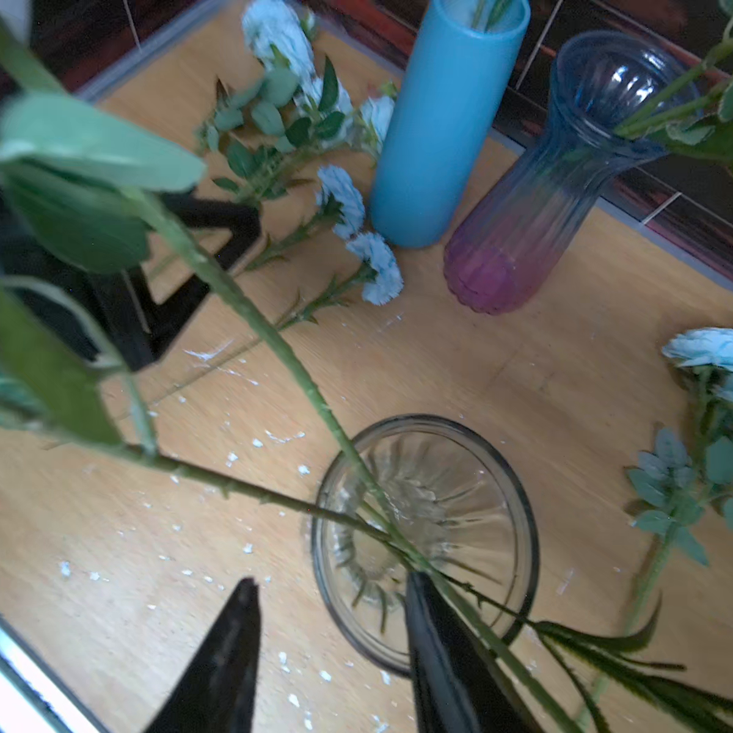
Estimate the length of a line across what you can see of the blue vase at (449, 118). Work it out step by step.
Real size ≈ 8.1 cm
Opposite edges: (397, 101), (488, 131)
Size in the image = √((488 − 397)² + (131 − 101)²) = 96 px
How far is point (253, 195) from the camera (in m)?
0.473
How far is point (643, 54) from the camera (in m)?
0.289
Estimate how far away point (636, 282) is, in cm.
48.5
